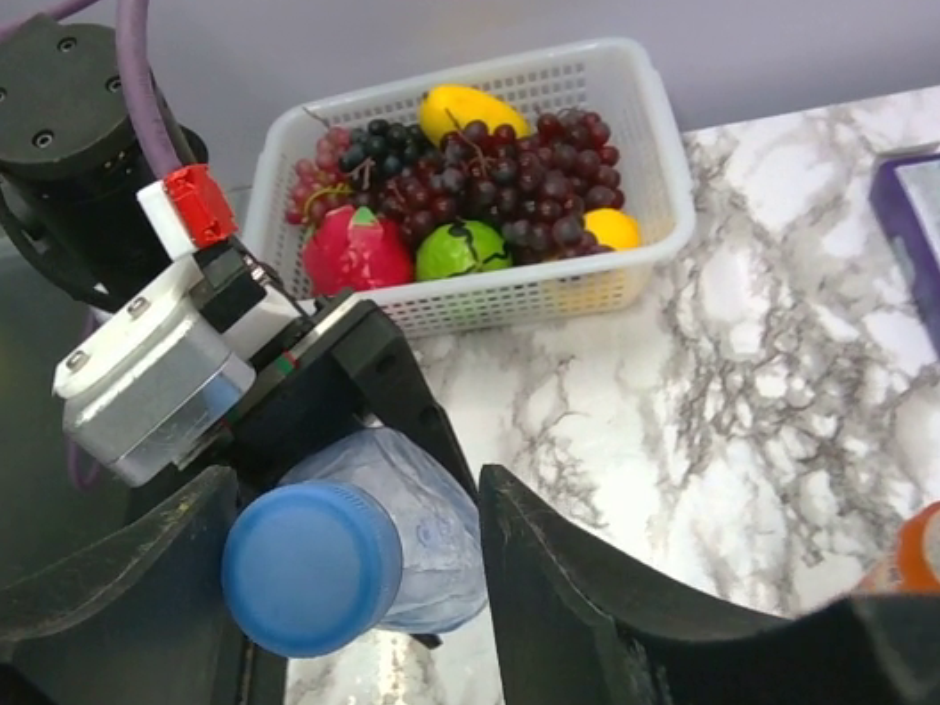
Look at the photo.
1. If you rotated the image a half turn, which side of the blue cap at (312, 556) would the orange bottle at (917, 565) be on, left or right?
Left.
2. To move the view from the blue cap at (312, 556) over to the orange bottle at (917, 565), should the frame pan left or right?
Right.
